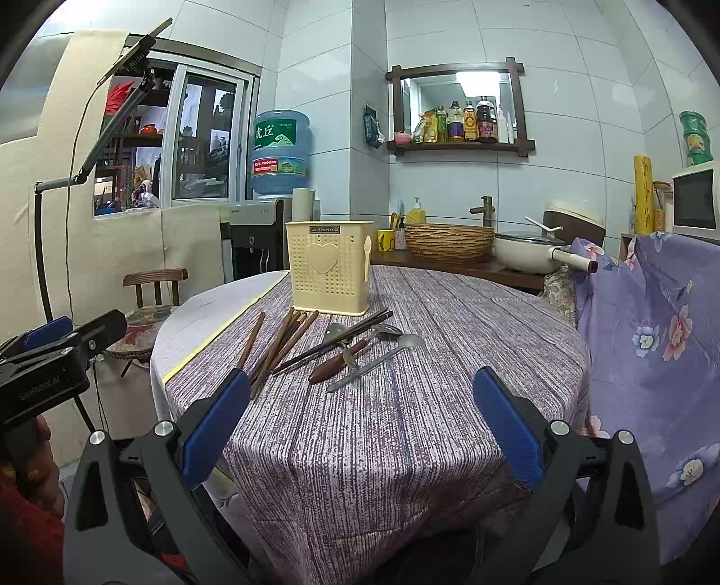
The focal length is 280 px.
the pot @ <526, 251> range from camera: 31 inches.
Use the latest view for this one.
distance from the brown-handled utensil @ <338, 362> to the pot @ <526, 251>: 30 inches.
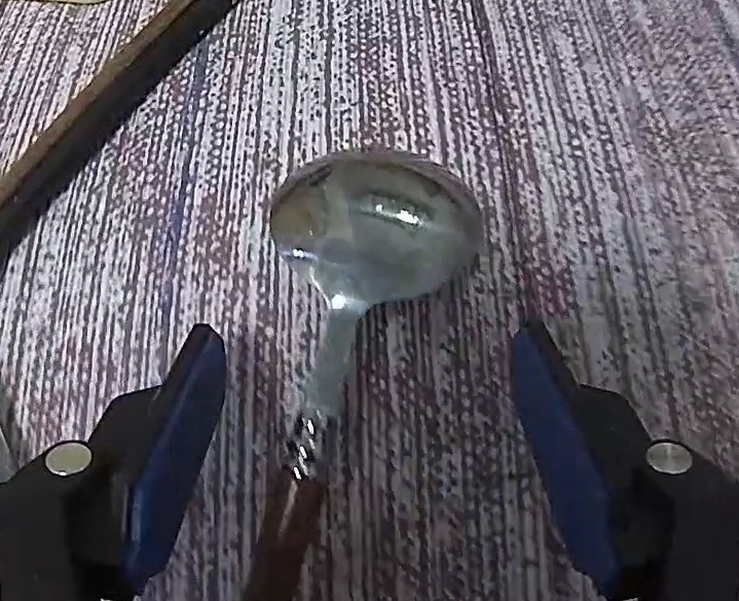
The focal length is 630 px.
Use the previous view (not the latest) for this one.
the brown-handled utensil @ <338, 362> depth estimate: 12 inches.
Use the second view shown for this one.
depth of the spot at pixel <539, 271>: 6 inches.
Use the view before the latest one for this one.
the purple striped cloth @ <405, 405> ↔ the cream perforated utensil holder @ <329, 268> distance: 11 inches.
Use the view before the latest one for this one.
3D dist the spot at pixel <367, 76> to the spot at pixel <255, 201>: 34 inches.
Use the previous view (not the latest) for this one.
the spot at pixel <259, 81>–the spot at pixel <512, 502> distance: 69 inches.
